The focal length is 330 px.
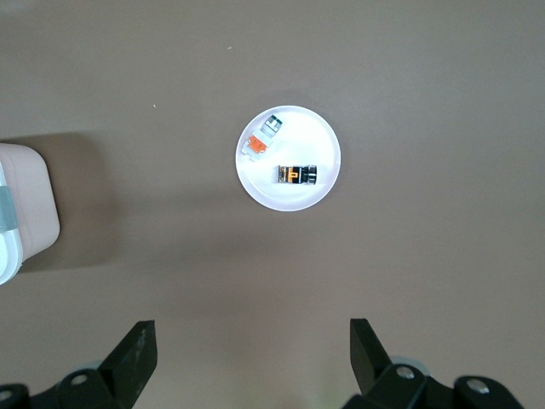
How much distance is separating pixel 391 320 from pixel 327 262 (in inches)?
6.87

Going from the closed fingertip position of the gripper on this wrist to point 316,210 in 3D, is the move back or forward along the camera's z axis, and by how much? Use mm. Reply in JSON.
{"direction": "forward", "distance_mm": 447}

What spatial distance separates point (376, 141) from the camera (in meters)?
0.58

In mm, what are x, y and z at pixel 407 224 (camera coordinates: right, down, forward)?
(246, 35, 609)

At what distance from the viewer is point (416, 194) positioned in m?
0.60

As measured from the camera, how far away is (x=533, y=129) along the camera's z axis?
1.875ft

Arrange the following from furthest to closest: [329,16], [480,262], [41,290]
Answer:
[41,290], [480,262], [329,16]

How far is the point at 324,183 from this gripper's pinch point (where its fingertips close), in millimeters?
451

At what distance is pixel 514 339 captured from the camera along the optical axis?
641 mm

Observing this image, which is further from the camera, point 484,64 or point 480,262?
point 480,262

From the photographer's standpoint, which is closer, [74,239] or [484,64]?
[484,64]

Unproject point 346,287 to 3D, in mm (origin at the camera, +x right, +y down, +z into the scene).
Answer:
(138, 158, 635)

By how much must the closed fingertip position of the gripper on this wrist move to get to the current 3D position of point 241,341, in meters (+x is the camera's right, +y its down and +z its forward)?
(-0.056, 0.213, 0.499)

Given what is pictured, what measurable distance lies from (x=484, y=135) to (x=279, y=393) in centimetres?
63.7

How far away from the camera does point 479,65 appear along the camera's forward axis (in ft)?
1.82

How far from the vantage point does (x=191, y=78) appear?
0.58 metres

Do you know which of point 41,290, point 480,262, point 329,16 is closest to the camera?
point 329,16

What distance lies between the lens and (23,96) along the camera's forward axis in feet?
1.94

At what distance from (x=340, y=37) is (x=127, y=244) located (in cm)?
54.3

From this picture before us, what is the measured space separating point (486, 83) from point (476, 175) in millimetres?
158

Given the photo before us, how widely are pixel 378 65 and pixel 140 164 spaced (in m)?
0.46

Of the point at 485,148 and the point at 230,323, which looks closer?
the point at 485,148

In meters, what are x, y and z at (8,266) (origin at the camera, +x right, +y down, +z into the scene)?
(-0.394, 0.090, 0.484)

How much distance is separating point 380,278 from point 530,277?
28.2 centimetres

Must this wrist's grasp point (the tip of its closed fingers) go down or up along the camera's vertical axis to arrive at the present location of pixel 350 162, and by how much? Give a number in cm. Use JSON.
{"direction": "up", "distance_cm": 13.8}

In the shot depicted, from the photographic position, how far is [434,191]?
59.7 cm

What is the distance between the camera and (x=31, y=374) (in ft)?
2.27
